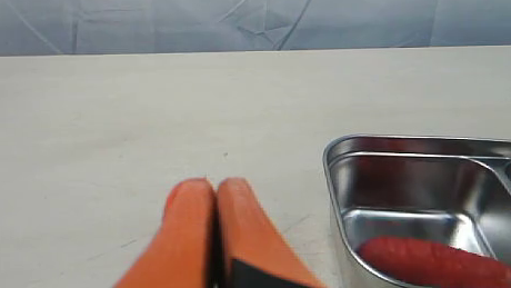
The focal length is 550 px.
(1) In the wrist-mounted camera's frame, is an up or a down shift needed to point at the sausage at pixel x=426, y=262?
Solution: down
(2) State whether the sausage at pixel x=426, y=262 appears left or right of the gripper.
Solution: right
